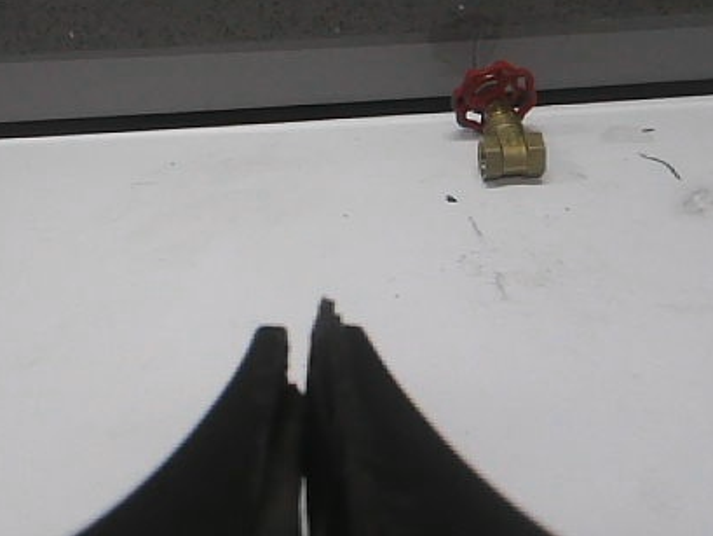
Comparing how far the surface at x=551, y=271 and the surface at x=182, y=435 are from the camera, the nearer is the surface at x=182, y=435.
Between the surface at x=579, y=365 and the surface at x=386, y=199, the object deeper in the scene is the surface at x=386, y=199.
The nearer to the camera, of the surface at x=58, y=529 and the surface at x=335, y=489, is the surface at x=335, y=489.
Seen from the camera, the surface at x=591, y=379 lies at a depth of 35.9 cm.
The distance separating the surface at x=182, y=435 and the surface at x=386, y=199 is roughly 19.5 cm.
